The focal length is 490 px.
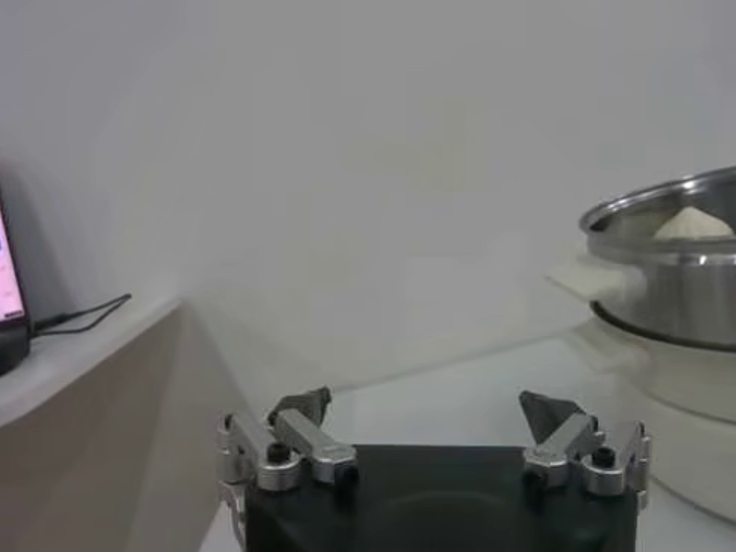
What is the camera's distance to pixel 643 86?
2.060 ft

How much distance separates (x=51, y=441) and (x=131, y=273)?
0.31 meters

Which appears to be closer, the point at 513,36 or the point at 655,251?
the point at 655,251

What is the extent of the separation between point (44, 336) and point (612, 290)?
2.138ft

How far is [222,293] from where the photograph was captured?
733 mm

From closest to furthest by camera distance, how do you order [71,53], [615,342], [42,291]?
[615,342], [71,53], [42,291]

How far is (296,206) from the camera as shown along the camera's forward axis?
0.70m

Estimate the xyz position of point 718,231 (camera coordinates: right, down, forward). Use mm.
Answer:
(327, -41, 432)

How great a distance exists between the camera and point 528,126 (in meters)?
0.65

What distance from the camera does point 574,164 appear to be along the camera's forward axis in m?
0.66

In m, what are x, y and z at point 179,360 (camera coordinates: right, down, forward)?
(-0.281, 0.127, 0.761)

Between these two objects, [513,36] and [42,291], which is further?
[42,291]

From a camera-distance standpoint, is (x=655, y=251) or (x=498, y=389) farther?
(x=498, y=389)

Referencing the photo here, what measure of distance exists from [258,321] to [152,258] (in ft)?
0.57

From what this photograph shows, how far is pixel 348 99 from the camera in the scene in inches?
26.07

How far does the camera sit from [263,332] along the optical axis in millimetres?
743

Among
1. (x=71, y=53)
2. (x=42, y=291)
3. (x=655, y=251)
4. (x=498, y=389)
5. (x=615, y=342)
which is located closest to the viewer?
(x=655, y=251)

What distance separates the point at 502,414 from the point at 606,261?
0.27 meters

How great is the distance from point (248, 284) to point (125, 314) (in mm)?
160

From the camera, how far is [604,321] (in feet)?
1.24

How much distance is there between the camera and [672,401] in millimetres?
336

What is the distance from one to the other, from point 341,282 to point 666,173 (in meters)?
0.48

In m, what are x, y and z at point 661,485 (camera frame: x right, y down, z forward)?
(0.245, 0.175, 0.389)
